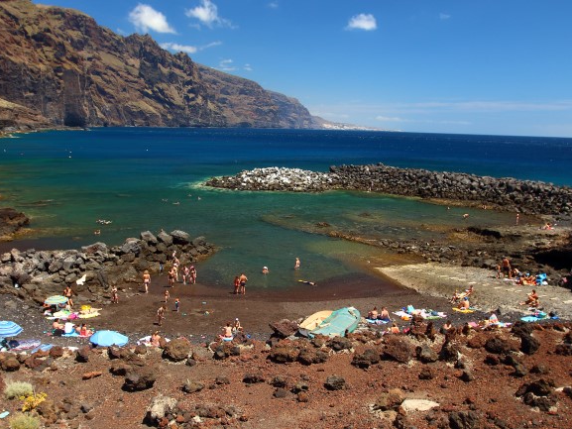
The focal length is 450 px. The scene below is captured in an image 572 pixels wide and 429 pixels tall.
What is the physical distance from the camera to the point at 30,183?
68571 millimetres

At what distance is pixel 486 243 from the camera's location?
1617 inches

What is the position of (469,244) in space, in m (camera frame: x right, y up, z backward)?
(16.89, -2.74, -40.63)

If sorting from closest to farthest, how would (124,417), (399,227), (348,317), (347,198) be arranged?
(124,417), (348,317), (399,227), (347,198)

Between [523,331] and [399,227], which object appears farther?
[399,227]

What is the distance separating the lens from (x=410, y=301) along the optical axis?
27.4 metres

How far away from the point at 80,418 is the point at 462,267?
92.2ft

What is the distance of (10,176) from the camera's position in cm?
7338

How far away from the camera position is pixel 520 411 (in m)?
14.1

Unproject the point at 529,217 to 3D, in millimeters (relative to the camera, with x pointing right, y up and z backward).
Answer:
(29565, -368, -53287)

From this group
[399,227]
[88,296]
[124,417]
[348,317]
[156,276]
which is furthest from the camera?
[399,227]

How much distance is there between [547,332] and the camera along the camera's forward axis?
1972 cm

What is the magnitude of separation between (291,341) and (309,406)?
4.73 m

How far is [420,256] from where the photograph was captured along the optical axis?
121 ft

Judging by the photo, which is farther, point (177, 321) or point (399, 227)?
point (399, 227)

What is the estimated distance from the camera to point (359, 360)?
1761cm

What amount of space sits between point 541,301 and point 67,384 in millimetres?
25052

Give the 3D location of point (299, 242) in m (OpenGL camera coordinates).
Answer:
(1.29, -2.57, -41.20)

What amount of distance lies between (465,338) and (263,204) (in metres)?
41.8

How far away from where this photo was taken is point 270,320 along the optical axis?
24615mm

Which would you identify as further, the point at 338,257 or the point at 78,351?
the point at 338,257

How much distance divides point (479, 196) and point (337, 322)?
49941mm

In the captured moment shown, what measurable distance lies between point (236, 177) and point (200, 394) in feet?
205
